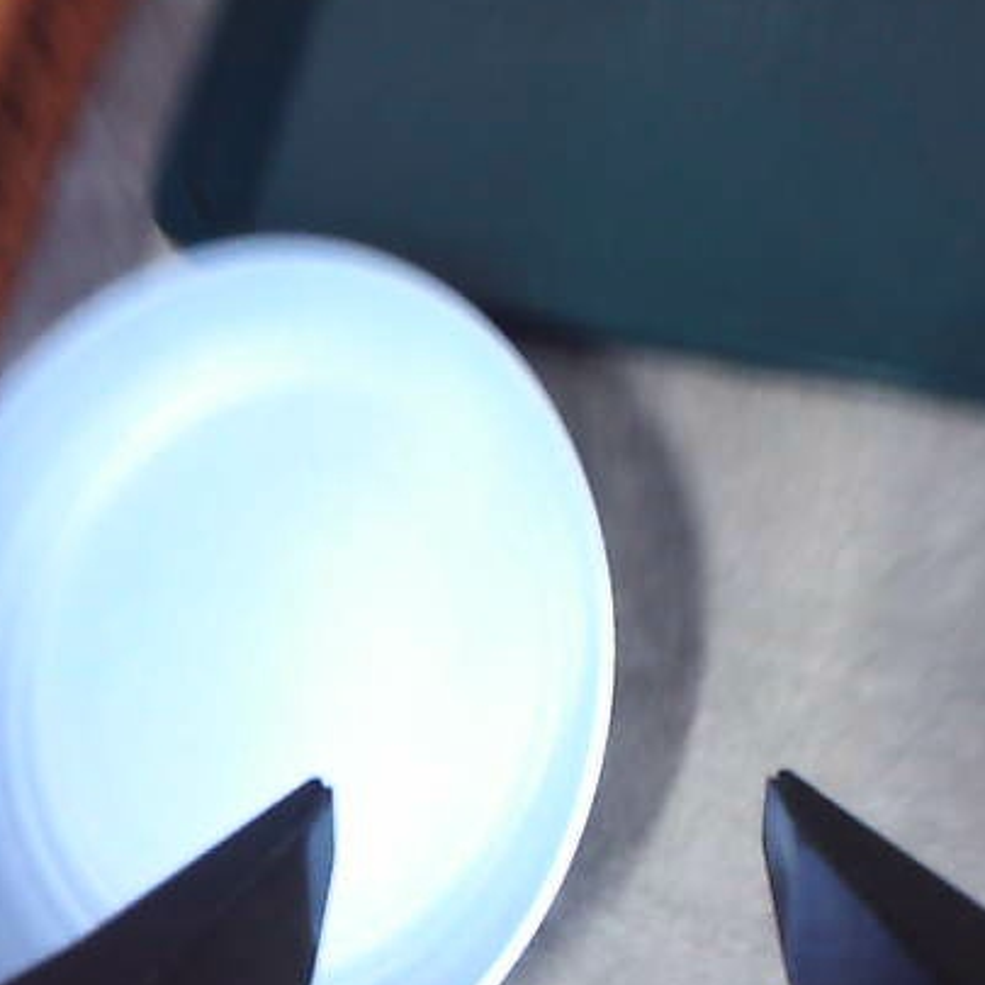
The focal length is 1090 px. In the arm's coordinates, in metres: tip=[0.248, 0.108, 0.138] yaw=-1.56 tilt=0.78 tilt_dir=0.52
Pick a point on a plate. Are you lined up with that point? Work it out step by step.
Plate: pixel (261, 538)
Going straight down, the gripper lands at: (789, 841)
Error right in the image ≈ -0.131 m
Error up in the image ≈ 0.077 m
Image right, in the arm's axes = (cos(yaw), sin(yaw)) = (cos(-1.56), sin(-1.56)) = (0.011, -1.000)
Image up, in the arm's axes = (-sin(yaw), cos(yaw)) = (1.000, 0.011)
Move = error right · image right + error up · image up = -0.131 · (0.011, -1.000) + 0.077 · (1.000, 0.011) = (0.076, 0.132) m
New position = tip + move = (0.248, 0.108) + (0.076, 0.132) = (0.324, 0.240) m
Distance to move = √(0.076² + 0.132²) = 0.152 m
Lined up (within 0.02 m)? 0.152 ≥ 0.02, so no
